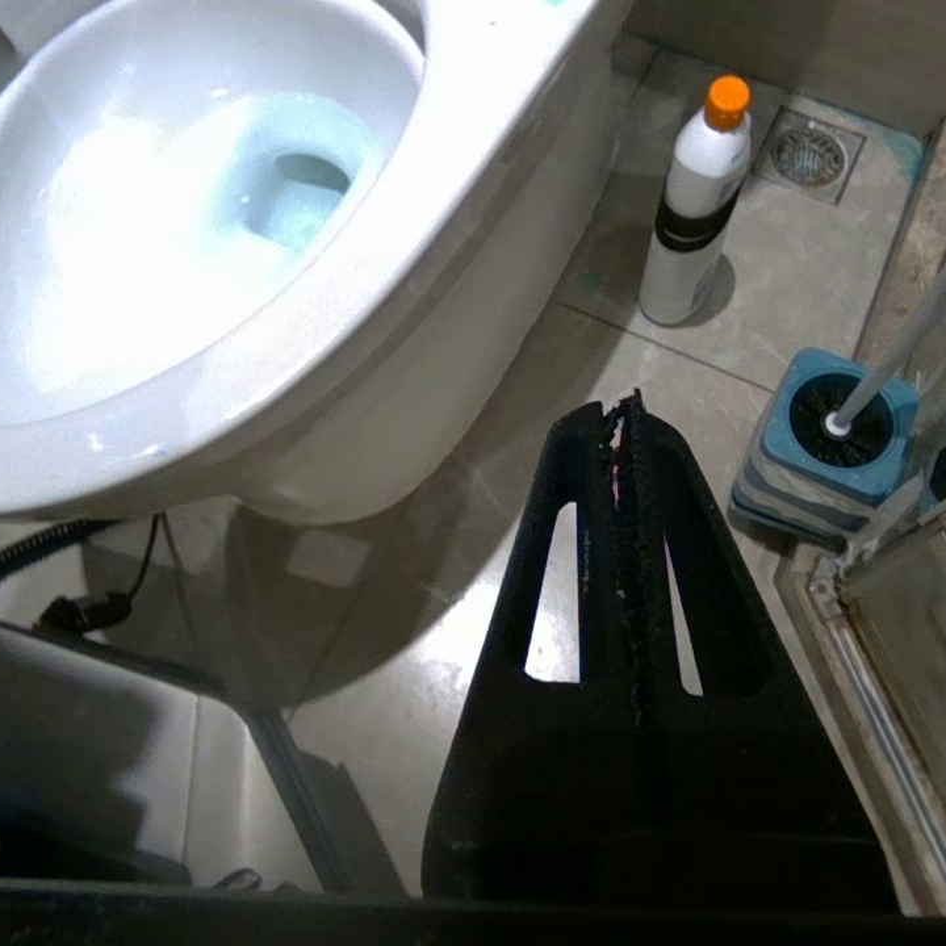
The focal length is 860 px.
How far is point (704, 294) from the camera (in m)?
0.84
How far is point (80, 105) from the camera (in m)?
0.57
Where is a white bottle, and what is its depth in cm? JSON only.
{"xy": [715, 139], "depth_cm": 64.6}
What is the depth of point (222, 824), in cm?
47.4
